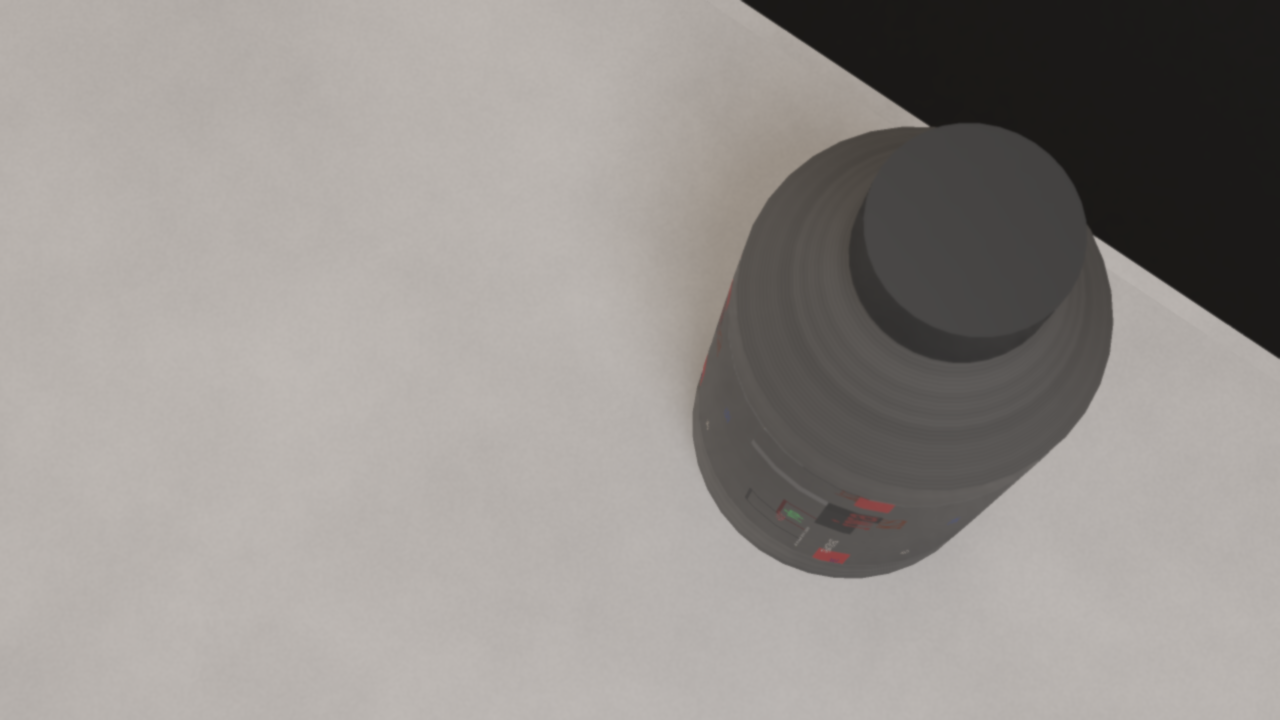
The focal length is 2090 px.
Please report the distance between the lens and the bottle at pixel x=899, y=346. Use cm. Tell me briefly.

Somewhere near 28.8 cm.

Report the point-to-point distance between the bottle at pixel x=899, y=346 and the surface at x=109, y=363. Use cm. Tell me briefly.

Around 16.4 cm.

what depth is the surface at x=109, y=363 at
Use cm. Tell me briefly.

38.3 cm from the camera.

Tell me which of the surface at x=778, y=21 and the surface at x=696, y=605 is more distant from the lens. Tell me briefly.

The farther one is the surface at x=778, y=21.

